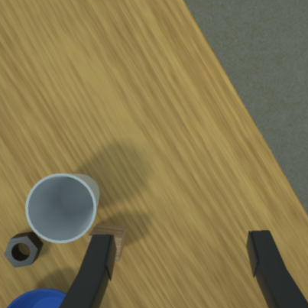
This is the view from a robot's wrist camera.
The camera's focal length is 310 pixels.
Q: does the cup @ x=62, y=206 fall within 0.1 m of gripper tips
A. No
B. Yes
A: A
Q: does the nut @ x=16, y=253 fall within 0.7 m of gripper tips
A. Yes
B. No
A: A
